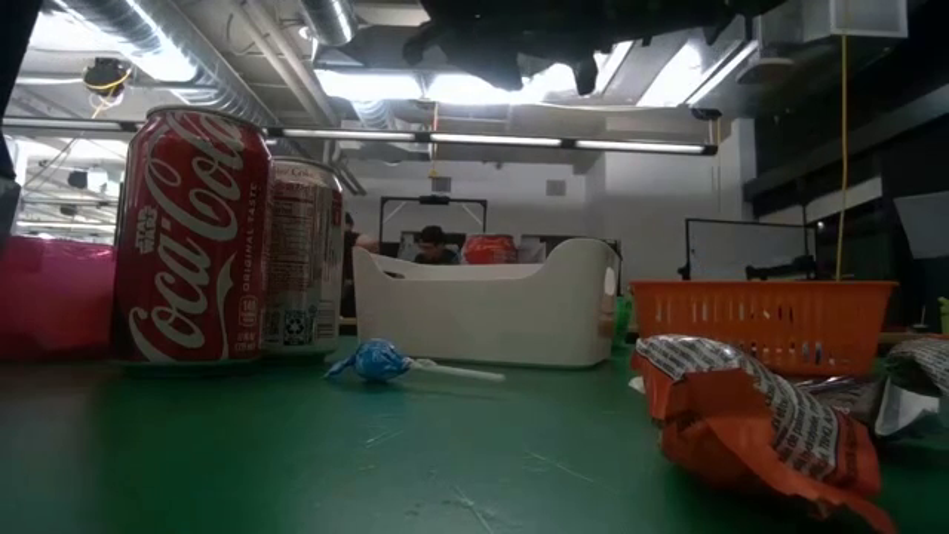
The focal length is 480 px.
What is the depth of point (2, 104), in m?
0.40
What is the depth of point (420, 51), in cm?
50.1
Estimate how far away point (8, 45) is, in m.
0.39
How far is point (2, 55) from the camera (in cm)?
39.0
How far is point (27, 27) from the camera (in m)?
0.41
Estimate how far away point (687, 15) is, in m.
0.48
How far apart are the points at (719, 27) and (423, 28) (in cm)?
29.8
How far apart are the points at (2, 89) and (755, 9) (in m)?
0.69
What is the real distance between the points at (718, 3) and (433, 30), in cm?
28.1
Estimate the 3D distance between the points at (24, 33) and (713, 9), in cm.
62.1
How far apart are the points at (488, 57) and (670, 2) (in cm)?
18.9
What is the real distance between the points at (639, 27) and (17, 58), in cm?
55.8
